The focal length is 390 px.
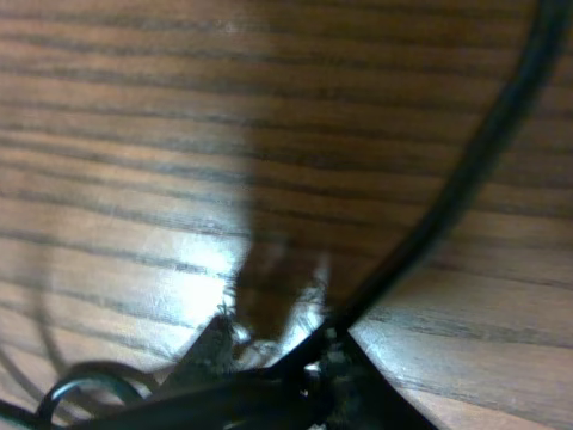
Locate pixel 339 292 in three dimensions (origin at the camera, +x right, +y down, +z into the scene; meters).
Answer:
(0.013, 0.019, 0.099)

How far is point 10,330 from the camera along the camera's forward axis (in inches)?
4.64

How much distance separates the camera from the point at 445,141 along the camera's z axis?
8.5 cm

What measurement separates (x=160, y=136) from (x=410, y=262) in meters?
0.067

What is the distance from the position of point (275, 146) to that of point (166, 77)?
0.030 m

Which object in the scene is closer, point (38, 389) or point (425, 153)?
point (425, 153)

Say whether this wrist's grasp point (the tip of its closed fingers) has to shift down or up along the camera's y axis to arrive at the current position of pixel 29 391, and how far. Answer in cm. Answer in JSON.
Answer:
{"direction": "down", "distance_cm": 2.5}

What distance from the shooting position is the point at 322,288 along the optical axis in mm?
99

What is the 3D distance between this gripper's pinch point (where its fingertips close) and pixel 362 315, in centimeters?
2.6

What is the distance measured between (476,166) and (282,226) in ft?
0.148

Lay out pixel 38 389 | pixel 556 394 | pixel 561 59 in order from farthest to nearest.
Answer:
pixel 38 389 → pixel 556 394 → pixel 561 59

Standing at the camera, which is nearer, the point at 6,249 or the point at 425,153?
the point at 425,153

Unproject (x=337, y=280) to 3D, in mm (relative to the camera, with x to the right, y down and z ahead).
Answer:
(13, 16, 98)

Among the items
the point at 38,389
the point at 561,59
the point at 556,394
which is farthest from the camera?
the point at 38,389

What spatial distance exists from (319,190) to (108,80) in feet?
0.186

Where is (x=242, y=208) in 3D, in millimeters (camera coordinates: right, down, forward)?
(-11, -2, 95)

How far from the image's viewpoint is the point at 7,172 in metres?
0.101

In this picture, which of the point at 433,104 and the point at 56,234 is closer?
the point at 433,104

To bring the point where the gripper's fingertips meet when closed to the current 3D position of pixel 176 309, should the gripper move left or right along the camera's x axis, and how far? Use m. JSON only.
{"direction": "left", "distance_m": 0.026}

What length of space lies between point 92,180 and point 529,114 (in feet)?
0.336

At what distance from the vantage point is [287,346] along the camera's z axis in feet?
0.346

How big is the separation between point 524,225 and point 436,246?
0.019 meters

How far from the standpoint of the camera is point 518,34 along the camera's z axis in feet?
0.253

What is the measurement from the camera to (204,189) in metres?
0.095

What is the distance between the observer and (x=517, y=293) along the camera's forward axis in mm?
93

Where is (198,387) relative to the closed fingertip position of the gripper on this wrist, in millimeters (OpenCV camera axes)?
(-11, -3, -26)

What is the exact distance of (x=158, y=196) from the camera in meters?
0.097
